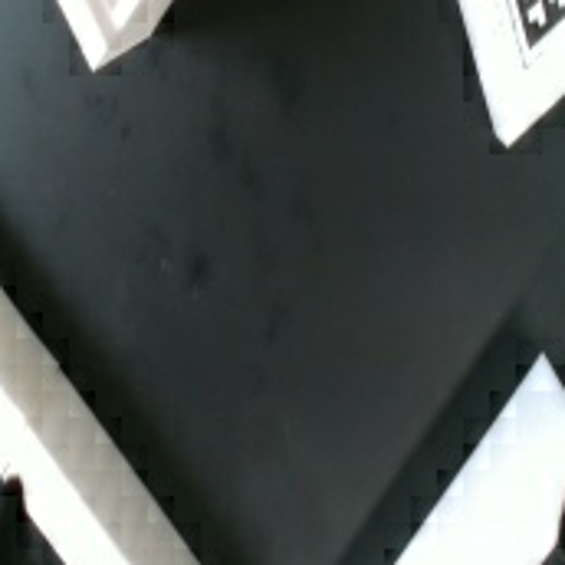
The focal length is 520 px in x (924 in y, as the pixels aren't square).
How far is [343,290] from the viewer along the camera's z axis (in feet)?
0.74

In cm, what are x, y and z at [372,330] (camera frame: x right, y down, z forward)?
(3.9, 1.2, 22.8)

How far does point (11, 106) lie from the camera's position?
213 mm

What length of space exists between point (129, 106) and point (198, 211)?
3.8 cm

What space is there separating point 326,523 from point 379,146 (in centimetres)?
10.3

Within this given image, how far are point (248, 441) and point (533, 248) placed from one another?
131mm

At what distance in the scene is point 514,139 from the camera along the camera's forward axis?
0.645ft

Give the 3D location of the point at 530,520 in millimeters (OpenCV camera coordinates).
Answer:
(97, 52, 210)

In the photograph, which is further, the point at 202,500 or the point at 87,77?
the point at 202,500

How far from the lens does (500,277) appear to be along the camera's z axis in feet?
0.73

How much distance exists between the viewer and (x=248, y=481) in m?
0.24

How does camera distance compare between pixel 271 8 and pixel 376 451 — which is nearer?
pixel 271 8

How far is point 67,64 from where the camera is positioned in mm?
209

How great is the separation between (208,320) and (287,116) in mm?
62

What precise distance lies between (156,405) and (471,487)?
0.463 feet

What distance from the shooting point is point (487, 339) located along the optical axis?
0.746 feet

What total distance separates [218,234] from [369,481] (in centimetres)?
9.5

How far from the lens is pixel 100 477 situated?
22.6cm

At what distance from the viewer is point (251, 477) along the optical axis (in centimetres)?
24.5

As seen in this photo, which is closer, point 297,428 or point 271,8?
point 271,8

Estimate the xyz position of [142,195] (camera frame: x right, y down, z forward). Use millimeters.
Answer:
(-60, -21, 219)
